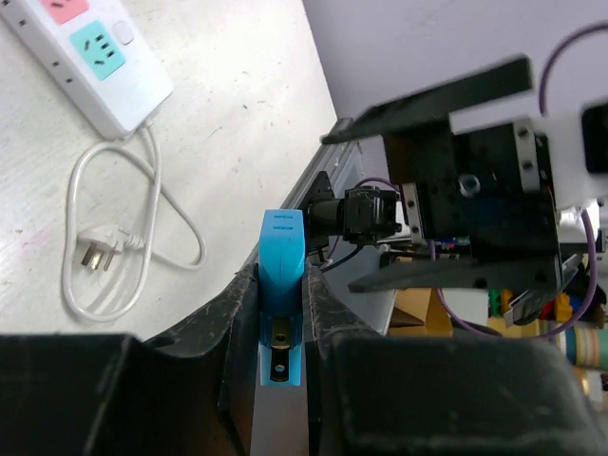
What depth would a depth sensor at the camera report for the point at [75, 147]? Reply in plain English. Roughly 29.6 cm.
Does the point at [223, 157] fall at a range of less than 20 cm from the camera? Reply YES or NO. NO
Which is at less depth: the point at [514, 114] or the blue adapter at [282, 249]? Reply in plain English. Closer: the blue adapter at [282, 249]
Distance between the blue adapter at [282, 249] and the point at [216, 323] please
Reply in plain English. Just about 4.6 cm.
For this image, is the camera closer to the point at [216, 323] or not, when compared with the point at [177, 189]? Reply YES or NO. YES
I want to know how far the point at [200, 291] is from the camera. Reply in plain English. Somewhere near 41.6 cm.
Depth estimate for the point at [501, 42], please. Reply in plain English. It's about 62.1 cm away.
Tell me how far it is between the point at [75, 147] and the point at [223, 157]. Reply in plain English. Somewhere around 18.1 cm.
